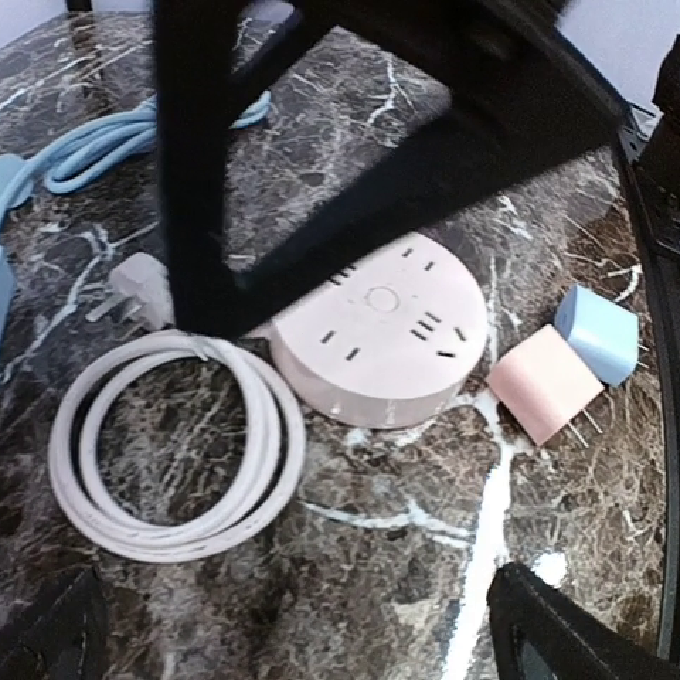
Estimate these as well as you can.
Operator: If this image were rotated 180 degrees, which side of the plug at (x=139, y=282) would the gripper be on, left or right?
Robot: left
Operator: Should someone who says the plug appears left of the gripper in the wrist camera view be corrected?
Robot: no
